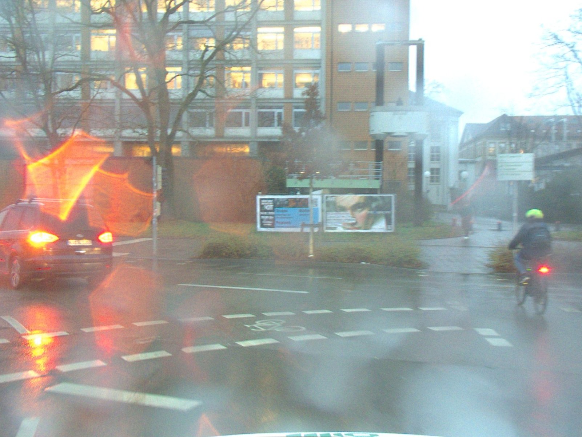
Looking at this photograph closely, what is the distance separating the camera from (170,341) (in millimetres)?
7401

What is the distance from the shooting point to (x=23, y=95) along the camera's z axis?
28.0m

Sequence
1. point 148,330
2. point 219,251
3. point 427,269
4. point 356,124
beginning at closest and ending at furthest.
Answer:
point 148,330, point 427,269, point 219,251, point 356,124

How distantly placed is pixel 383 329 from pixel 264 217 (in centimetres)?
2165

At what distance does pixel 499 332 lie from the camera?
319 inches

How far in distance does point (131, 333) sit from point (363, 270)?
449 inches

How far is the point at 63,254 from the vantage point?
1165cm

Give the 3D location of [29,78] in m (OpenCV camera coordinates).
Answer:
(-14.86, -7.54, 33.58)

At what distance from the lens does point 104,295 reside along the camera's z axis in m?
11.8

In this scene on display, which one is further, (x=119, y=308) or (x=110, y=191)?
(x=110, y=191)

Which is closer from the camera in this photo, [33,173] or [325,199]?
[325,199]

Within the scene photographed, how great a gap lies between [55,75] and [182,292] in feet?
70.7

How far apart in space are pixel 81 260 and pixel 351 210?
18481 millimetres

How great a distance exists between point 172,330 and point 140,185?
39.2 metres

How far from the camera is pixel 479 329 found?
8.37 metres

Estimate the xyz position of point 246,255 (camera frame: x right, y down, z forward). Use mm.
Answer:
(-1512, 1188, 20072)

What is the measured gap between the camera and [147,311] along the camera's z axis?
31.0 feet

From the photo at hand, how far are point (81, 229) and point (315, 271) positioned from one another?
9239mm

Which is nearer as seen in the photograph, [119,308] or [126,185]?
[119,308]

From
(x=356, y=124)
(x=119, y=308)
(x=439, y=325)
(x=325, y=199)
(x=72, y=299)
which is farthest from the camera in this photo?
(x=356, y=124)

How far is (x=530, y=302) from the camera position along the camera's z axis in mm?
9817

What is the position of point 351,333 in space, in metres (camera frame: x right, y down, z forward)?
(0.83, 1.49, 8.00)

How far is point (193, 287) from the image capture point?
511 inches
